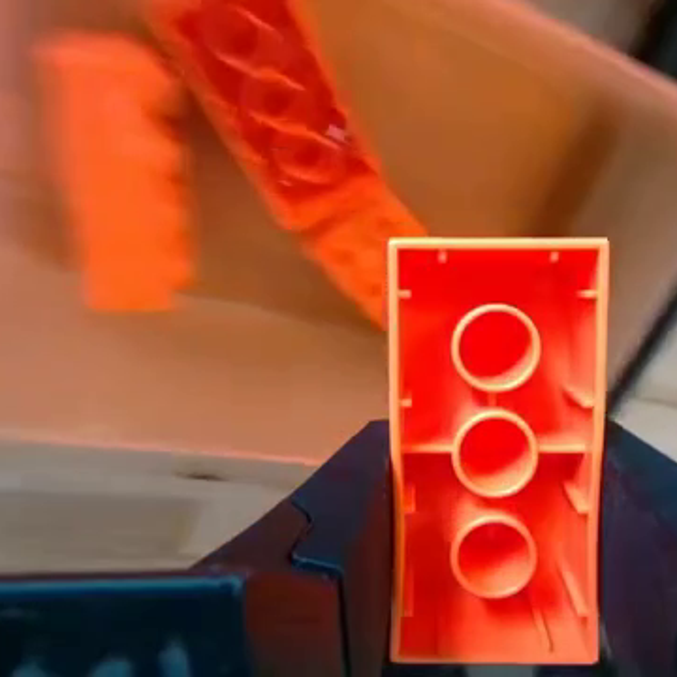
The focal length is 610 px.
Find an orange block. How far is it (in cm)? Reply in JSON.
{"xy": [497, 301], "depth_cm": 9.0}
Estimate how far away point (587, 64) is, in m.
0.180
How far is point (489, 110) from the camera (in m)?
0.203
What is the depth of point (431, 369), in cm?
9.1
